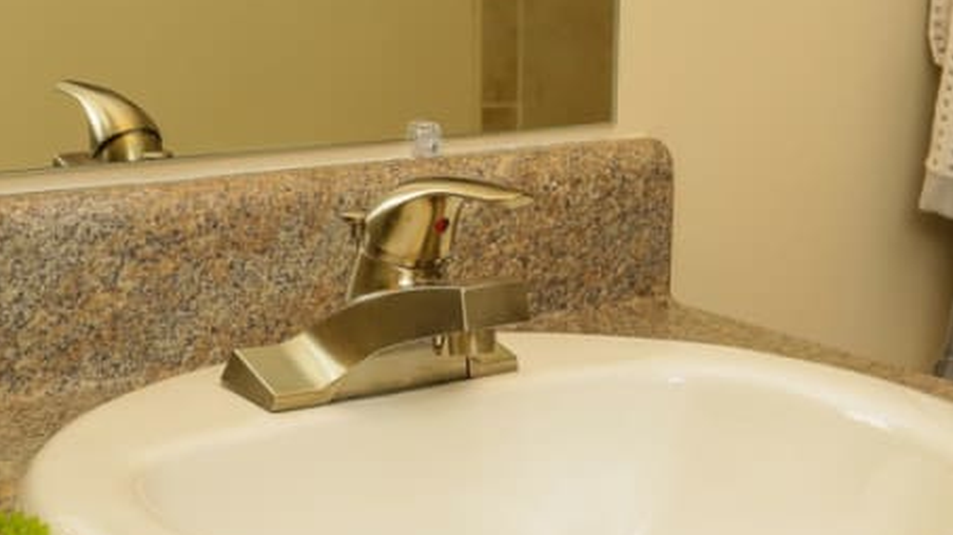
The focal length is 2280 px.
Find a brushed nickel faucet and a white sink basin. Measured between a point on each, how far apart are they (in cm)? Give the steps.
Brushed nickel faucet: at (395, 308), depth: about 95.3 cm
White sink basin: at (572, 519), depth: about 100.2 cm
Offset in the image plane: about 12.2 cm
Depth offset = 100.2 - 95.3 = 4.9 cm
Total distance = sqrt(offset in the image plane^2 + depth offset^2) = sqrt(12.2^2 + 4.9^2) = 13.1 cm
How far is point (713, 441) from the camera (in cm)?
100.6
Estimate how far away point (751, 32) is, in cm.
126.9
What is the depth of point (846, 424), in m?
0.963
